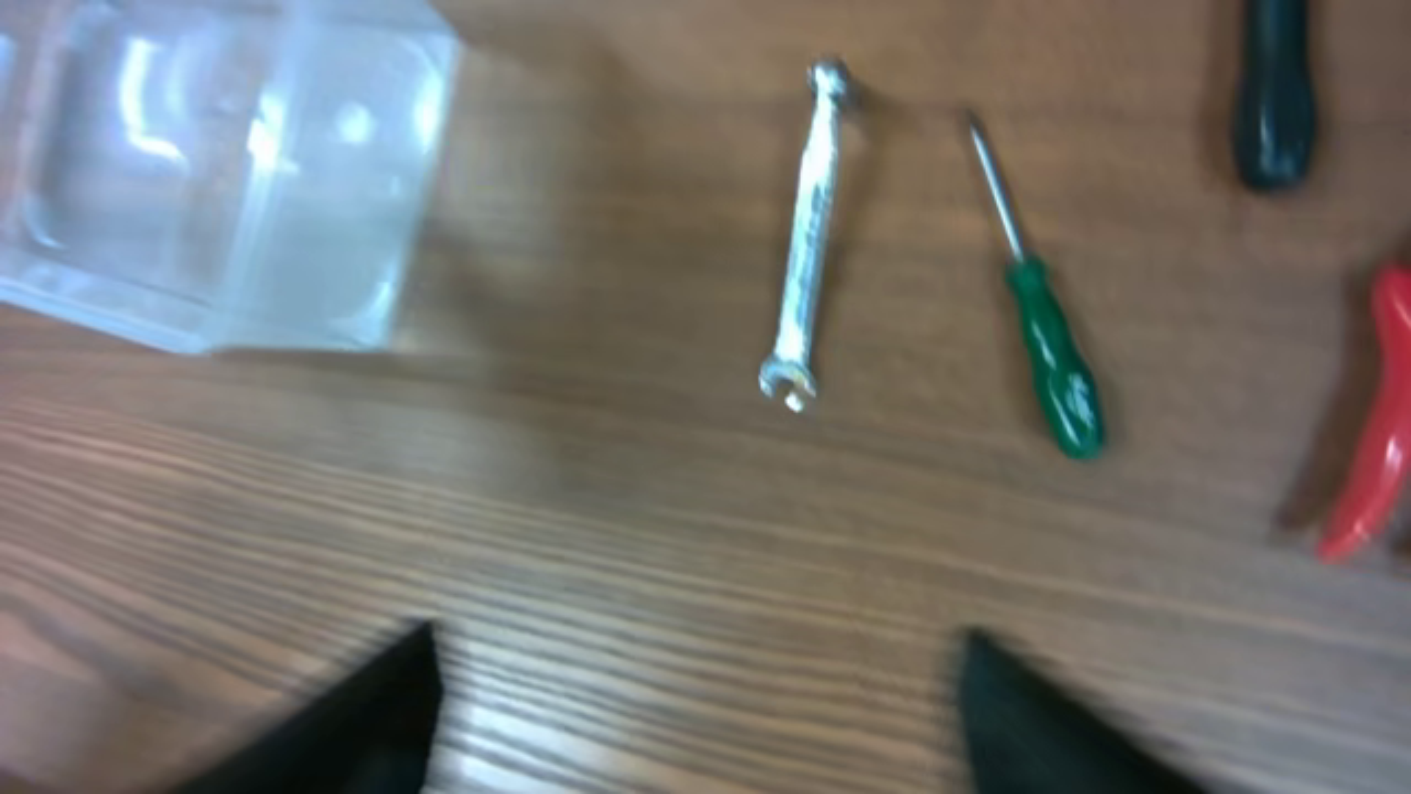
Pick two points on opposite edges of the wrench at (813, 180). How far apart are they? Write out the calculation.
Real size ≈ 13.1 cm
Edge pixels: (785, 405), (830, 57)
Size in pixels = √((830 − 785)² + (405 − 57)²) = 351 px
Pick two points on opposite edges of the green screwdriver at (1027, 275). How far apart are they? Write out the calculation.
Real size ≈ 13.6 cm
Edge pixels: (974, 114), (1088, 457)
Size in pixels = √((1088 − 974)² + (457 − 114)²) = 361 px
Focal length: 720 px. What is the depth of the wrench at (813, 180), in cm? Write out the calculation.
Depth = focal length × real size / size in pixels = 720 × 13.1 / 351 = 26.9 cm
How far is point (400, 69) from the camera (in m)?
0.328
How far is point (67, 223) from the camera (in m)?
0.416
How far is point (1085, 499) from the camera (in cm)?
25.6
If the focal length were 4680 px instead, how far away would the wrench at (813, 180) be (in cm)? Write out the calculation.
Depth = focal length × real size / size in pixels = 4680 × 13.1 / 351 = 174.7 cm
